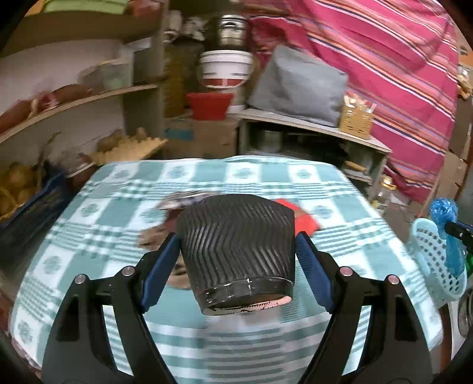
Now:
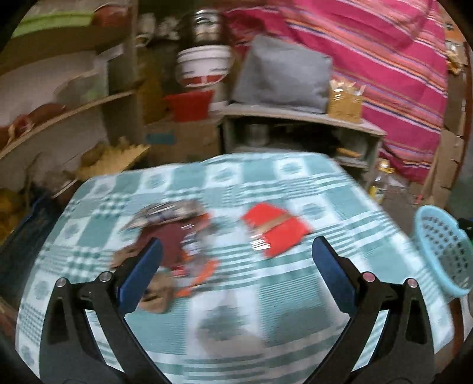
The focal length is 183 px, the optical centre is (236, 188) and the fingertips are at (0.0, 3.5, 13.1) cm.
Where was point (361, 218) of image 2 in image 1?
[364, 222]
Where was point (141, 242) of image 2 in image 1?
[169, 224]
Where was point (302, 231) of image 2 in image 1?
[313, 227]
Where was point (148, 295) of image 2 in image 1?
[178, 270]
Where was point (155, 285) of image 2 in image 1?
[183, 262]
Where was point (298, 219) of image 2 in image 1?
[309, 217]
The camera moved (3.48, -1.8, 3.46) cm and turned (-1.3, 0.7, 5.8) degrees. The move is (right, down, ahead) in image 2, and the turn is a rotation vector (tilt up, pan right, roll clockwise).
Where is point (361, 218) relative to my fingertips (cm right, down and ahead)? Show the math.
In image 1: (364, 222)
Lens distortion: too large to triangulate
Depth ≈ 27.2 cm
Right of the camera ≈ 22.7 cm
Down from the camera ≈ 5.5 cm
Offset = (right, down, depth) - fingertips = (22.7, 5.5, 27.2) - (0.0, 3.5, 13.1) = (22.7, 2.0, 14.1) cm
If I closed now, would that point be between the fingertips? no
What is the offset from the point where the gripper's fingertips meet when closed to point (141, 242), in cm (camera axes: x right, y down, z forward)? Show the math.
In image 1: (169, 224)
Lens distortion: too large to triangulate
Depth ≈ 22.8 cm
Right of the camera ≈ -13.6 cm
Down from the camera ≈ 7.8 cm
Offset = (right, down, depth) - fingertips = (-13.6, 7.8, 22.8) - (0.0, 3.5, 13.1) = (-13.6, 4.3, 9.7) cm
If I closed now, would that point be between the fingertips? no
